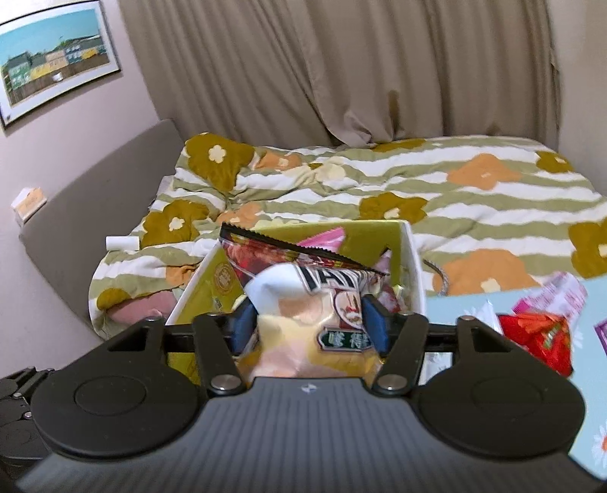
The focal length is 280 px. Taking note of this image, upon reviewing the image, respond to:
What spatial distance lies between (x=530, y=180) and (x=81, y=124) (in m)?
1.838

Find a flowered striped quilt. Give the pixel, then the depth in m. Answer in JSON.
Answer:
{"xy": [455, 197], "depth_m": 0.769}

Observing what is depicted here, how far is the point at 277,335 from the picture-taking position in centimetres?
10.5

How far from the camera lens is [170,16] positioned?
1011 millimetres

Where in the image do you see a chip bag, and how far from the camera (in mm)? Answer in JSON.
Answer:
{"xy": [304, 303], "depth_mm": 110}

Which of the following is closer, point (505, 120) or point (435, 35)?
point (435, 35)

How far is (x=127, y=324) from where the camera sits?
2.374 ft

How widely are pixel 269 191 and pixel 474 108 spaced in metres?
1.043

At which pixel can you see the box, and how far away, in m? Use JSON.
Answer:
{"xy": [412, 266], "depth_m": 0.270}

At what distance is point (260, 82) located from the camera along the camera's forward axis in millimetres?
1241

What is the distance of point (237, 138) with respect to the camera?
1483mm

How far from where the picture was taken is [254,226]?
0.928 metres

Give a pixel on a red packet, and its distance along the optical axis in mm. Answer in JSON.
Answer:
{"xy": [535, 338], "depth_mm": 198}

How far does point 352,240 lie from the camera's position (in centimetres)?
34.5

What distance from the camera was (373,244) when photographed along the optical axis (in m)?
0.336

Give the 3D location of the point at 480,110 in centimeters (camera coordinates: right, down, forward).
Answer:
(82.9, -59.5, 107.5)

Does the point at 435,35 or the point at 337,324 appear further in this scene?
the point at 435,35

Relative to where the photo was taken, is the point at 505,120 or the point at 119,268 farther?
the point at 505,120

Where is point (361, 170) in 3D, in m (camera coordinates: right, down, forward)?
(0.208, -0.246, 1.057)

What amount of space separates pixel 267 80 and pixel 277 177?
555mm

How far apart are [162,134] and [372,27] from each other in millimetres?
1184
